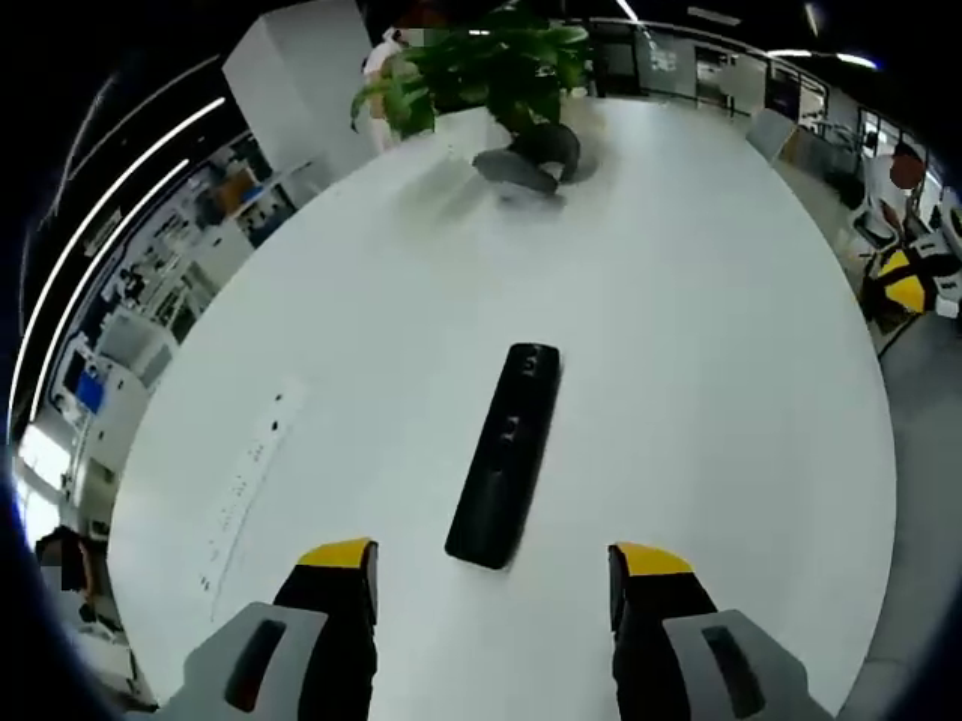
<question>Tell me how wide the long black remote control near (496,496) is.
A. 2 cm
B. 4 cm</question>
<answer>B. 4 cm</answer>
